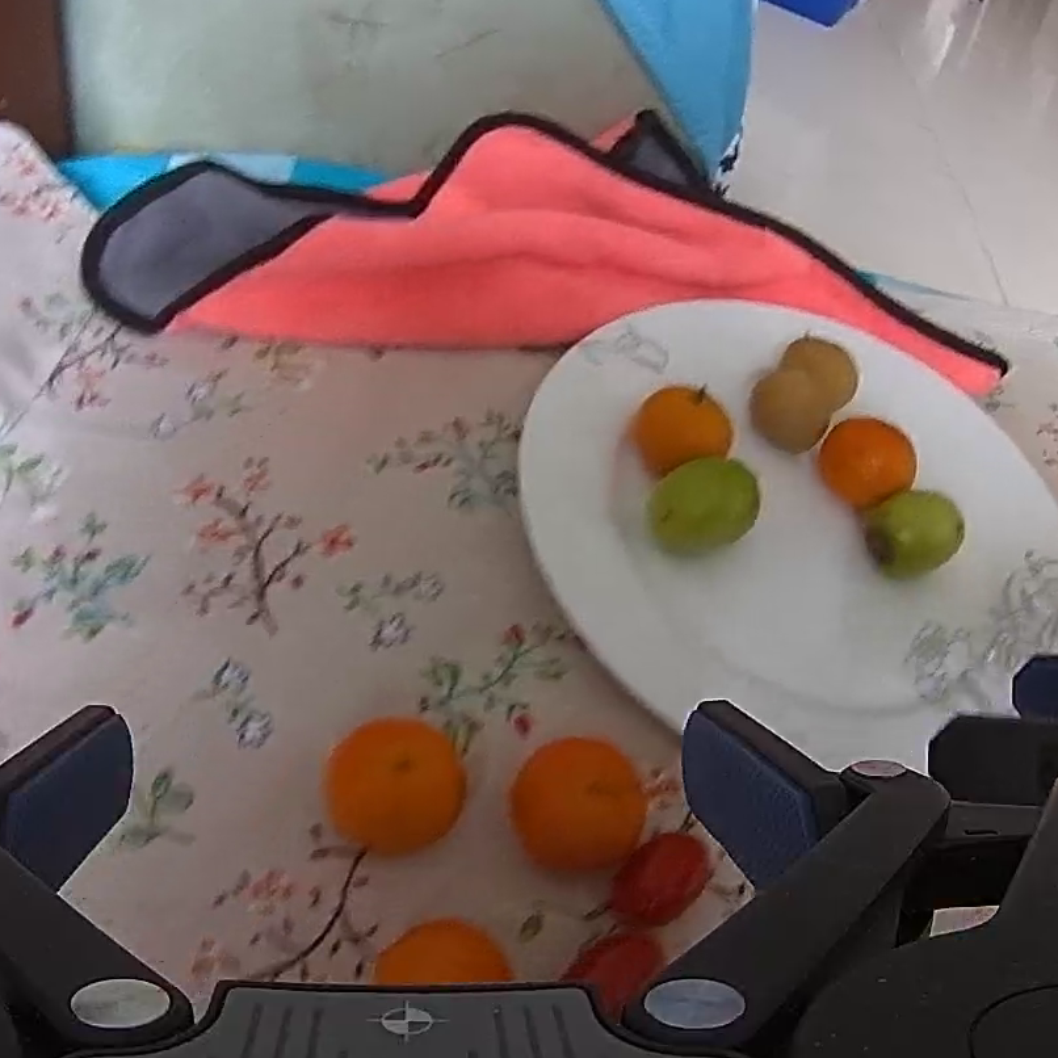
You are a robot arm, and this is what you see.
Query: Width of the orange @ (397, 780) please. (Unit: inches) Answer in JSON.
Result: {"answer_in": 1.3}
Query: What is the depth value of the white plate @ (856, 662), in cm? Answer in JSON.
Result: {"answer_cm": 27.0}
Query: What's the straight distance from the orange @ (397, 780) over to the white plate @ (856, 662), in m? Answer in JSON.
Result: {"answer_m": 0.148}
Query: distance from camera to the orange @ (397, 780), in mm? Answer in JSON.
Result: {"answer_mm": 217}
